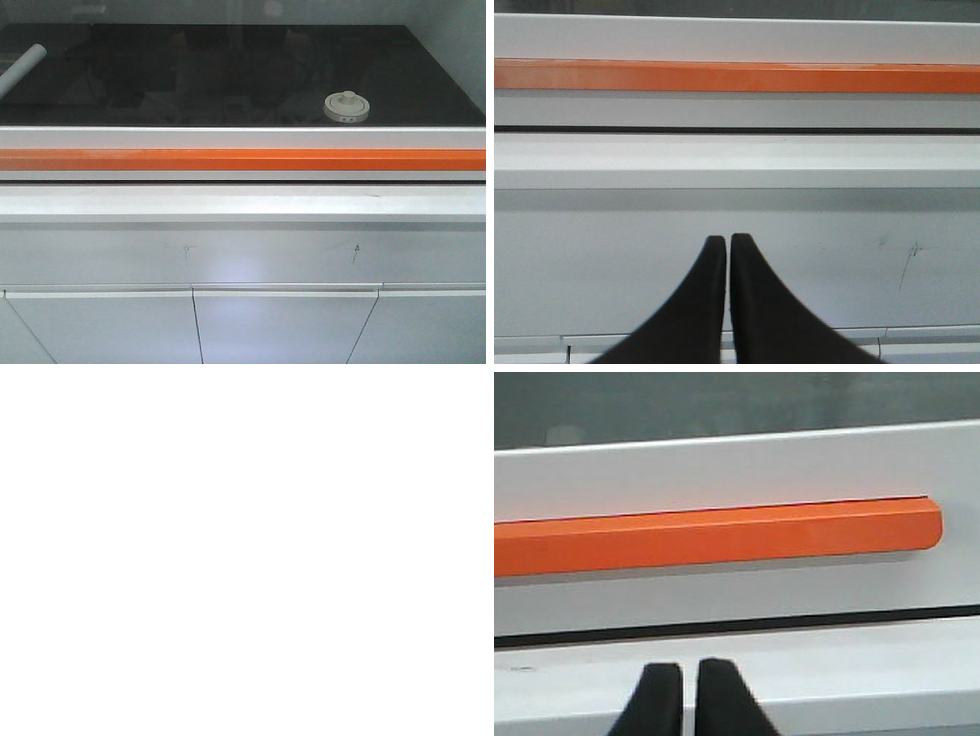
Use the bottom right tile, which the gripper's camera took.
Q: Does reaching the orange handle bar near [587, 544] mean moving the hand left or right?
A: Left, that's it.
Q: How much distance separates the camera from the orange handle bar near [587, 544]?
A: Somewhere near 367 mm.
